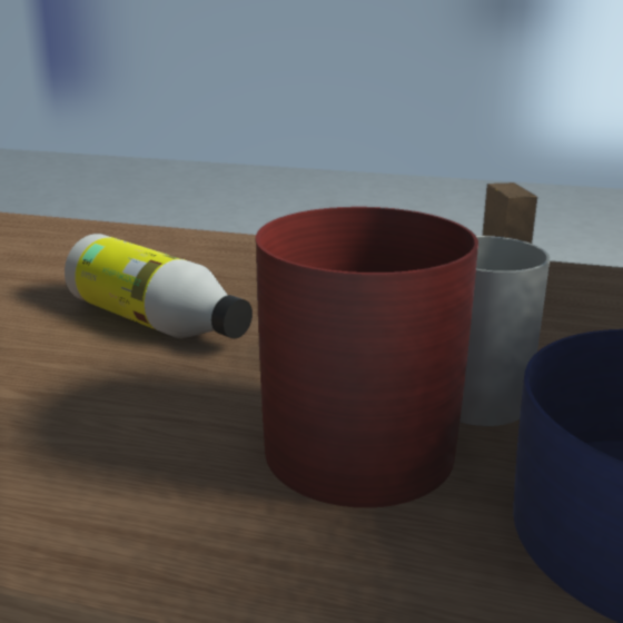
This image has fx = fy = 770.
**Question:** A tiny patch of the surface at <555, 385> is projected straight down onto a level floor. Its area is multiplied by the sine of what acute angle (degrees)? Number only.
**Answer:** 2

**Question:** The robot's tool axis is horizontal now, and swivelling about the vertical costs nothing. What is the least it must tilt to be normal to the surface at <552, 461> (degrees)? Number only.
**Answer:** 1

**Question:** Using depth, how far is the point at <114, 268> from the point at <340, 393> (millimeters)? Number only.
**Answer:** 290

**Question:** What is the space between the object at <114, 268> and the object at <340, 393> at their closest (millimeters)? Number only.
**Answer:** 88

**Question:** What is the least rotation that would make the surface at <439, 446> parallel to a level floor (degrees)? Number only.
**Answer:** 88

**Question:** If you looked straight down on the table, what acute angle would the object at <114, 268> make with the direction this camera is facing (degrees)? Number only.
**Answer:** 51

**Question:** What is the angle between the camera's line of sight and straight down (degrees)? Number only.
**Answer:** 67

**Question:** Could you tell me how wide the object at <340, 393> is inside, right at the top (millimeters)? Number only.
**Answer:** 113

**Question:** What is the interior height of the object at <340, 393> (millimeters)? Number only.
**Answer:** 127

